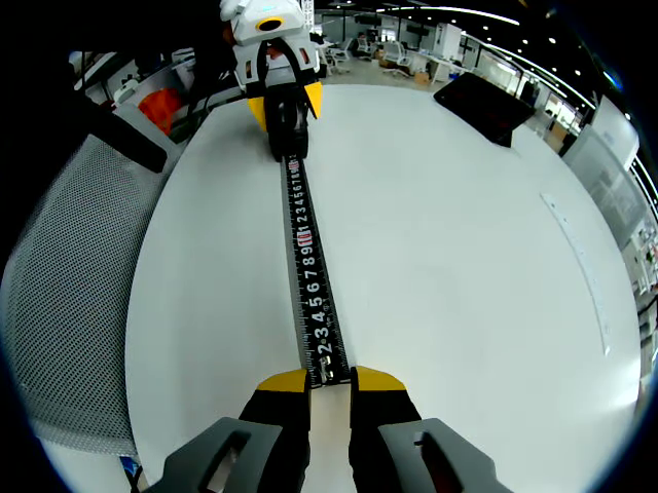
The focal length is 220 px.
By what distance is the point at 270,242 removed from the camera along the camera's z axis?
174 mm

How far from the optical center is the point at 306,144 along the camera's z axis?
0.23m

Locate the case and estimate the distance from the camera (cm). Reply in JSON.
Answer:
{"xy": [287, 123], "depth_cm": 20.3}

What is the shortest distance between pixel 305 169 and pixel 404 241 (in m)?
0.13

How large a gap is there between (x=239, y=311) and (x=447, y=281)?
0.16m

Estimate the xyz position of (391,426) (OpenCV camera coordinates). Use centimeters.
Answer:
(1.9, 5.4, 5.5)

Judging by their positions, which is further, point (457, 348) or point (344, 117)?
point (344, 117)

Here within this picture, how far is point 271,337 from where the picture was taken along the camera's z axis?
137mm

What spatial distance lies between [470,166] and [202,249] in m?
0.34

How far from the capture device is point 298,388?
3.25 inches

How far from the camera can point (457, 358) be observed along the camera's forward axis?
5.02 inches

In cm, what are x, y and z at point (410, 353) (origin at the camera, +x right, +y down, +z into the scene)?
(5.3, 6.3, 13.1)

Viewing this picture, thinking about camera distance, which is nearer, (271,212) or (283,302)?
(283,302)

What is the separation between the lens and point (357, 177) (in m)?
0.21

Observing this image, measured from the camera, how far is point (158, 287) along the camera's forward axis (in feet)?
0.50

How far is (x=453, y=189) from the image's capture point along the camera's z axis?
0.21 metres

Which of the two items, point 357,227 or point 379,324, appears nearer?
point 379,324

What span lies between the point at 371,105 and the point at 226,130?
10.39 inches
